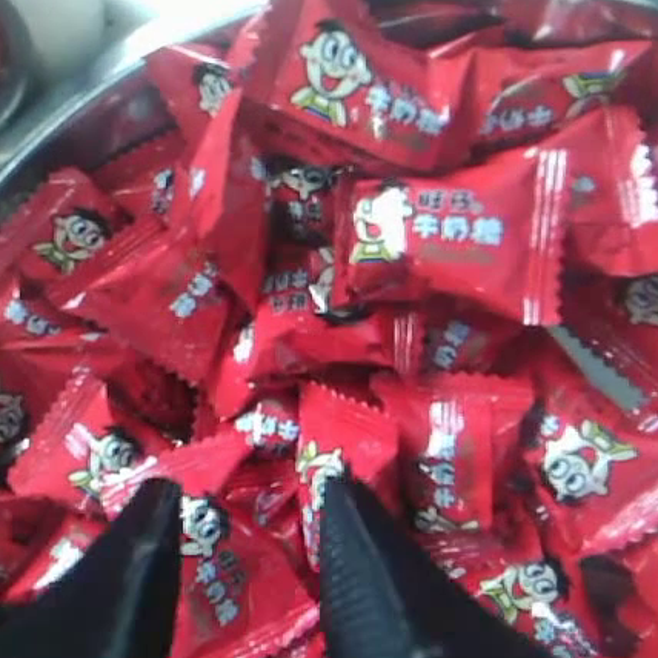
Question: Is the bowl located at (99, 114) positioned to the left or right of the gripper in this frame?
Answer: Left

